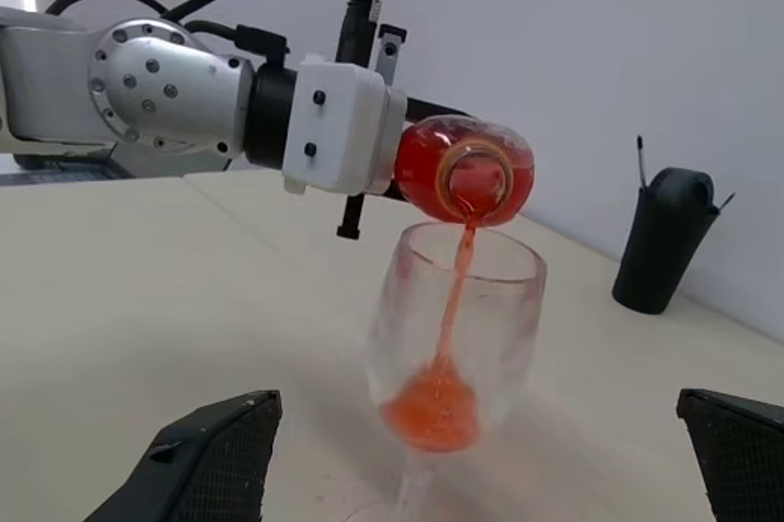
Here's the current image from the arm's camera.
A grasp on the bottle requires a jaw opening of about 58 mm.
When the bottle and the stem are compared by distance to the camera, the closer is the bottle.
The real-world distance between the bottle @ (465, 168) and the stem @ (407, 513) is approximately 177 mm.
